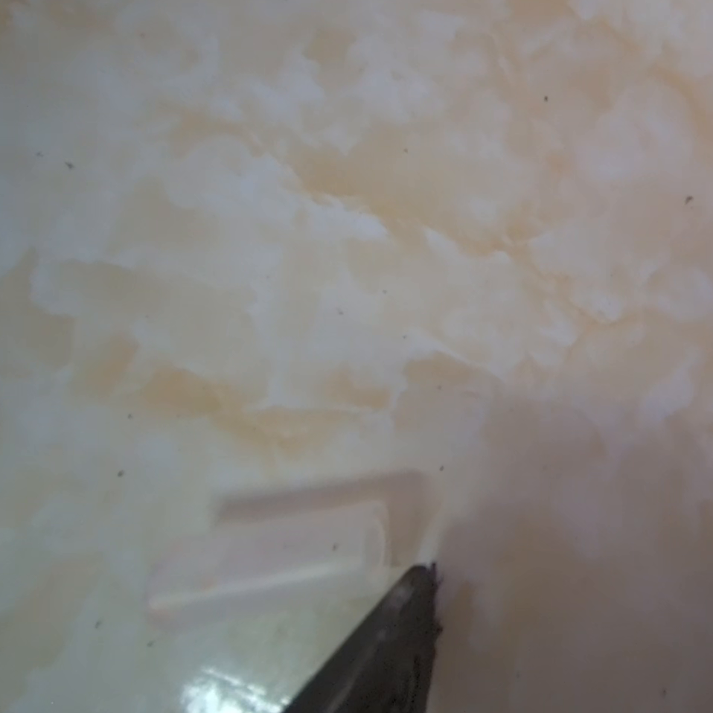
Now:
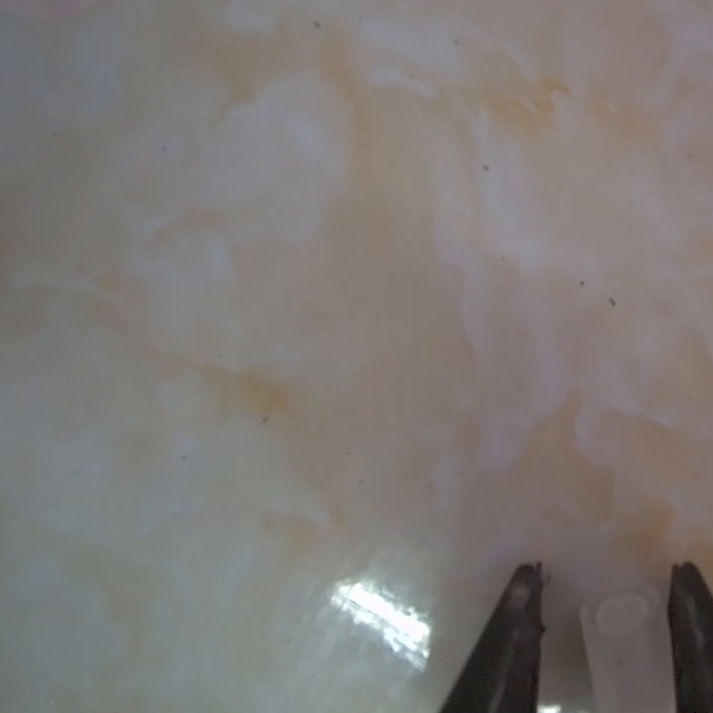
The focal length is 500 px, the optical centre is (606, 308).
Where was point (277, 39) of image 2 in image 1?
out of view
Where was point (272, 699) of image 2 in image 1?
out of view
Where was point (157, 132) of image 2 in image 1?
out of view
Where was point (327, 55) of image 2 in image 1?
out of view
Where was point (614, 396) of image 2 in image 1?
[72, 247]
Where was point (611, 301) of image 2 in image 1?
[69, 165]
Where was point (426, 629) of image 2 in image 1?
out of view
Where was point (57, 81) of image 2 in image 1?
out of view
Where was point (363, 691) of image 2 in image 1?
out of view
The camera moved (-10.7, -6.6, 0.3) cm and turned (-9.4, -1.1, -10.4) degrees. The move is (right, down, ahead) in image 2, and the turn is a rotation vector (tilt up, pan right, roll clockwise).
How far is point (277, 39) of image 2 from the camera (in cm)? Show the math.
Same point in image 1: out of view, so can't triangulate
Depth ~ 9.5 cm
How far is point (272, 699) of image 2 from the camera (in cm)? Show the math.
Same point in image 1: out of view, so can't triangulate
Depth ~ 9.5 cm
